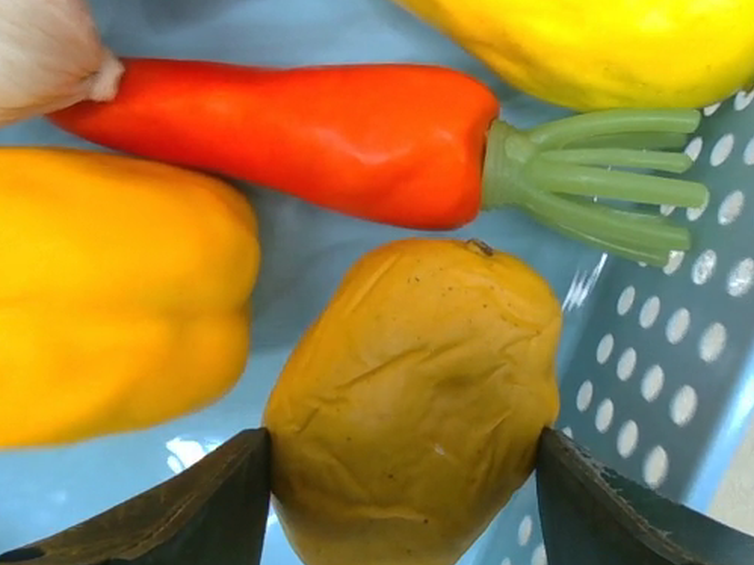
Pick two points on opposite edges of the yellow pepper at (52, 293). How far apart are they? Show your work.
Physical size ~ 6.6 cm
Opposite edges: (52, 148), (52, 443)
Apparent size = 443 - 148 = 295 px
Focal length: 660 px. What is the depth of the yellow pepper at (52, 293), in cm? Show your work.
Distance = focal length * physical size / apparent size = 660 * 6.6 / 295 = 14.8 cm
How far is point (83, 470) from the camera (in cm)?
21.2
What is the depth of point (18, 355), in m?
0.139
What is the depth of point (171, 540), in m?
0.081
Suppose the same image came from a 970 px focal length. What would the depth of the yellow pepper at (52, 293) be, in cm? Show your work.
Distance = focal length * physical size / apparent size = 970 * 6.6 / 295 = 21.7 cm
